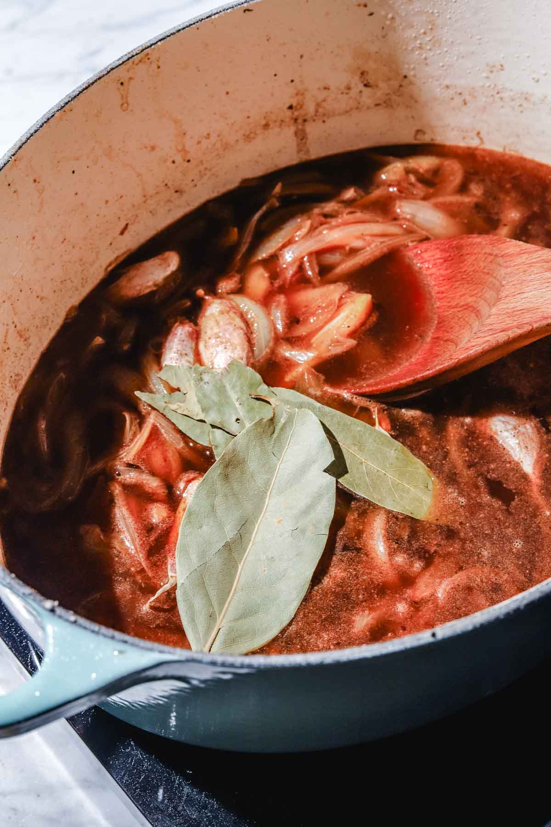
[request] Determine whether the bay leaf near (255, 534) is wider than 5.8 cm. Return a boolean.
[reply] false
[request] Depth estimate for the bay leaf near (255, 534), please. I need it in centimeters.
[reply] 35.2 cm
